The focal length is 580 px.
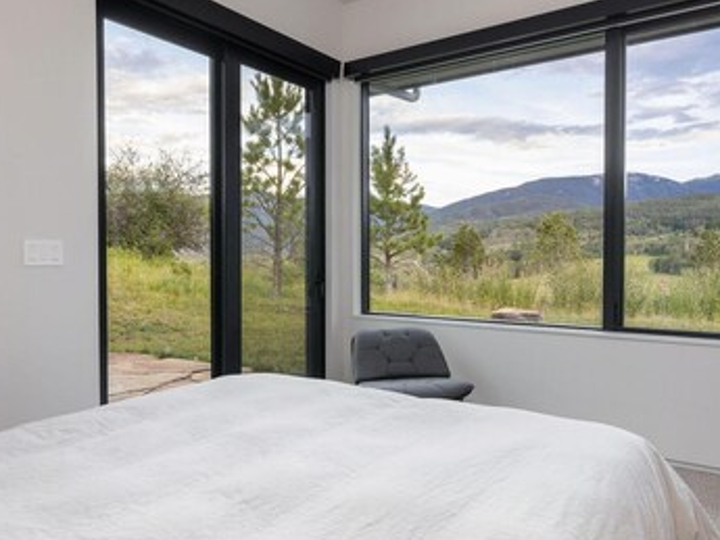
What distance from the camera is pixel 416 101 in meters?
4.32

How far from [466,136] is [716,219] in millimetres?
1685

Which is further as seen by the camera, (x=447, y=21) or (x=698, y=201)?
(x=447, y=21)

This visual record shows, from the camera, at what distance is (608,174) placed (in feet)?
11.4

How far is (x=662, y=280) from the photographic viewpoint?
3319mm

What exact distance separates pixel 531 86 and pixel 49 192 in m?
2.94

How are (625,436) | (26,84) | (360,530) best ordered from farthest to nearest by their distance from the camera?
(26,84) > (625,436) > (360,530)

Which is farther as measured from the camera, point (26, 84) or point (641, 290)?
point (641, 290)

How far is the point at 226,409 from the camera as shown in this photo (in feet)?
6.10

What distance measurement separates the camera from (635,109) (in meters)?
3.43

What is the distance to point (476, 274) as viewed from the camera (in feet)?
13.3

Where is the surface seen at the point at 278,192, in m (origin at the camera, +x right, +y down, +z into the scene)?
(-0.56, -0.54, 4.08)

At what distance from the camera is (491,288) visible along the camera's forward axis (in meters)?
3.97

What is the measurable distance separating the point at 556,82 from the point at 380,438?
298cm

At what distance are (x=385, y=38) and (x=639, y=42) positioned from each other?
1.76 metres

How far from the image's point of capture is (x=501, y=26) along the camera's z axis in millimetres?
3703

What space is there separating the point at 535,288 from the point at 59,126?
287 cm

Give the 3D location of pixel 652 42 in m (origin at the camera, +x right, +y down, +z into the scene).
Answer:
(1.72, -1.34, 3.38)

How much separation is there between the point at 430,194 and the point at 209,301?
1.76 metres

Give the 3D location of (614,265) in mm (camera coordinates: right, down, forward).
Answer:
(1537, -25, 3445)

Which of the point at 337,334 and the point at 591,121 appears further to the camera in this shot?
the point at 337,334

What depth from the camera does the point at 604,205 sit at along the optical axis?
138 inches

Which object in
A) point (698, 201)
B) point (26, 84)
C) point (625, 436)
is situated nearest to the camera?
point (625, 436)
